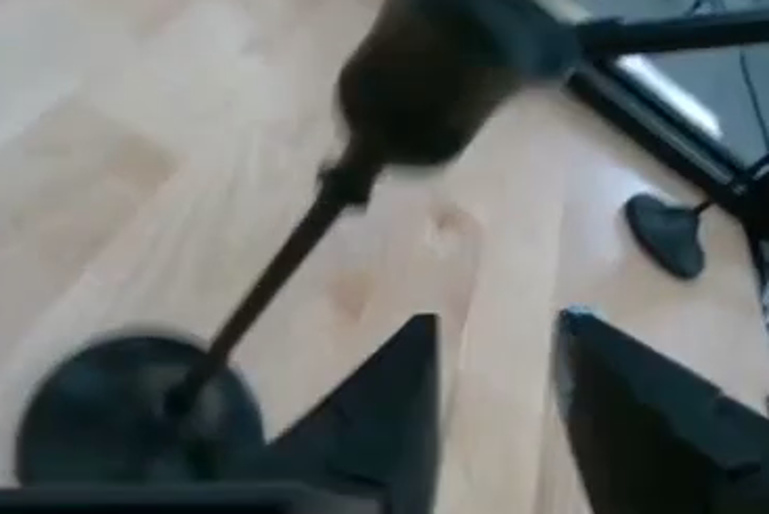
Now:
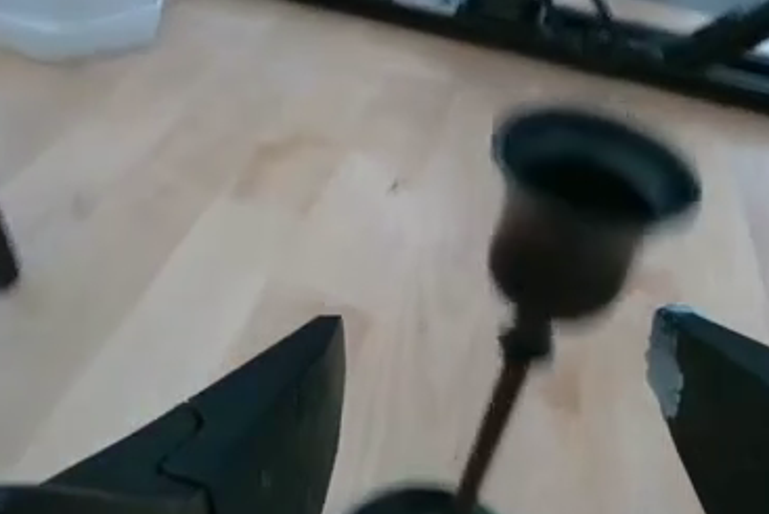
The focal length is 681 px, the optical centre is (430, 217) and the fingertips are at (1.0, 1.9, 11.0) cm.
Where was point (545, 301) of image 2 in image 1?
[380, 136]
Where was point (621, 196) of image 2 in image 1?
[492, 53]
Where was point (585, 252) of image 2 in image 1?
[442, 96]
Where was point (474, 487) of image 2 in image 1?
[230, 345]
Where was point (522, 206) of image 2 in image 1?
[392, 19]
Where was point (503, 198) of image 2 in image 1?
[376, 15]
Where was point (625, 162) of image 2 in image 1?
[503, 26]
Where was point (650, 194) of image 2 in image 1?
[519, 63]
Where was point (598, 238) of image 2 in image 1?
[459, 81]
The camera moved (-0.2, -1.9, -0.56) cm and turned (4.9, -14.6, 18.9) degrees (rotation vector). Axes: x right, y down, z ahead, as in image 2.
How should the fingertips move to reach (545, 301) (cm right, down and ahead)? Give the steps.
Match in image 1: (380, 136)
Lens distortion: small
With the camera's turn undone = (380, 136) rotated by (-4.9, 14.6, -18.9) degrees = (537, 185)
Parallax in y = 185 - 301 = -116 px
Pixels from centre = 185 - 217 = -32 px
Depth = (focal length * move down - pixels from centre * move ahead) / parallax = (681 * (-1.9) - (-32) * (-0.56)) / (-116) = (-1293.9 - 17.92) / (-116) = -1311.82 / (-116) = 11.3 cm
Right of the camera = (x - centre x) * depth / focal length = (545 - 430) * 11.3 / 681 = 1.9 cm
Down from the camera = (y - centre y) * depth / focal length = (301 - 217) * 11.3 / 681 = 1.4 cm
From the fingertips = (right, down, depth) - fingertips = (1.9, 1.4, 11.3) - (1.0, 1.9, 11.0) = (0.9, -0.5, 0.3) cm
Between the fingers? maybe
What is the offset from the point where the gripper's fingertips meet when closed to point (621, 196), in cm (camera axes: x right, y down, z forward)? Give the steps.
Match in image 1: (492, 53)
Lens distortion: small
With the camera's turn undone = (492, 53) rotated by (-4.9, 14.6, -18.9) degrees = (619, 66)
Parallax in y = 66 - 196 = -130 px
Pixels from centre = 66 - 217 = -151 px
Depth = (focal length * move down - pixels from centre * move ahead) / parallax = (681 * (-1.9) - (-151) * (-0.56)) / (-130) = (-1293.9 - 84.56) / (-130) = -1378.46 / (-130) = 10.6 cm
Right of the camera = (x - centre x) * depth / focal length = (621 - 430) * 10.6 / 681 = 3.0 cm
Down from the camera = (y - centre y) * depth / focal length = (196 - 217) * 10.6 / 681 = -0.3 cm
From the fingertips = (right, down, depth) - fingertips = (3.0, -0.3, 10.6) - (1.0, 1.9, 11.0) = (2.0, -2.2, -0.4) cm
Between the fingers? no
